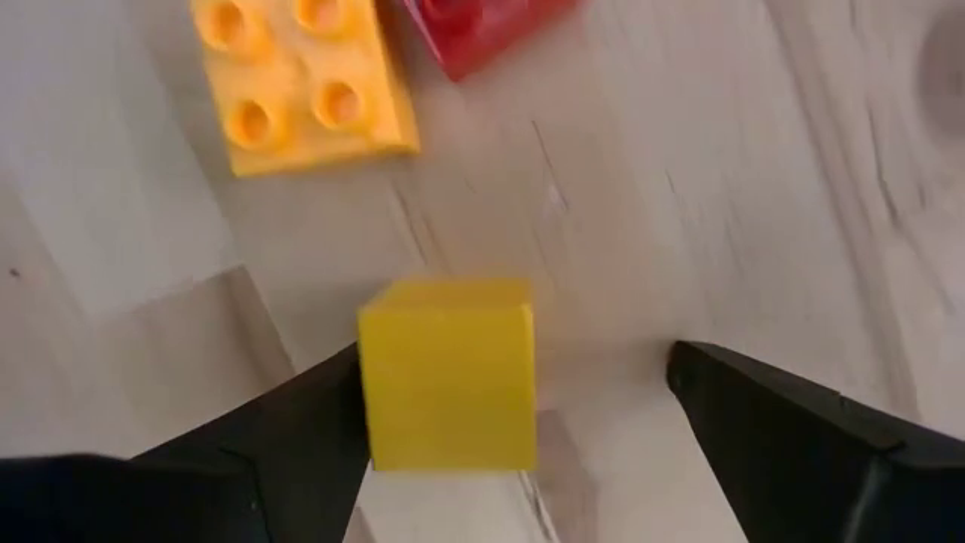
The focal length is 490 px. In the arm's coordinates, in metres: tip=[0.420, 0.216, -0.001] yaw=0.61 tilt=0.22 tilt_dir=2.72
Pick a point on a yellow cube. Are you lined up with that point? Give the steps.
Yellow cube: pixel (444, 326)
Where the gripper would land: (538, 354)
Gap right in the image: about -0.015 m
Gap up in the image: about 0.013 m
Image right, in the arm's axes = (cos(yaw), sin(yaw)) = (cos(0.61), sin(0.61)) = (0.820, 0.573)
Image up, in the arm's axes = (-sin(yaw), cos(yaw)) = (-0.573, 0.820)
Move = gap right * image right + gap up * image up = -0.015 * (0.820, 0.573) + 0.013 * (-0.573, 0.820) = (-0.020, 0.002) m
Target = tip + move = (0.420, 0.216) + (-0.020, 0.002) = (0.400, 0.218) m
Length of the move = sqrt((-0.020)^2 + 0.002^2) = 0.02010 m
Lined up (within 0.02 m)? 0.02010 >= 0.02, so no
